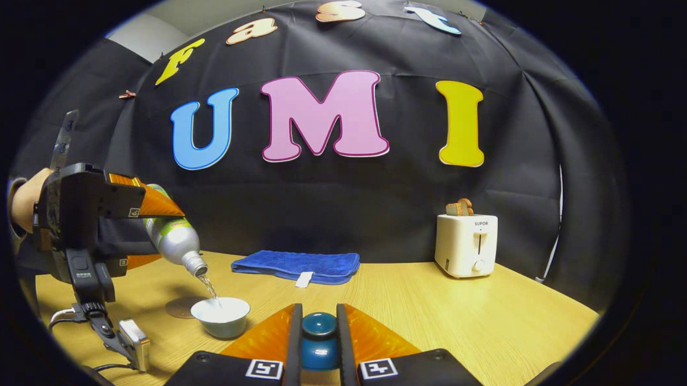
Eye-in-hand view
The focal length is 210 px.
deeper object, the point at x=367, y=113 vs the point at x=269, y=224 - the point at x=269, y=224
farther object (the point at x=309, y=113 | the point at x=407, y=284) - the point at x=309, y=113
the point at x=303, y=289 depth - 0.40 meters
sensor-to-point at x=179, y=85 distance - 0.61 meters
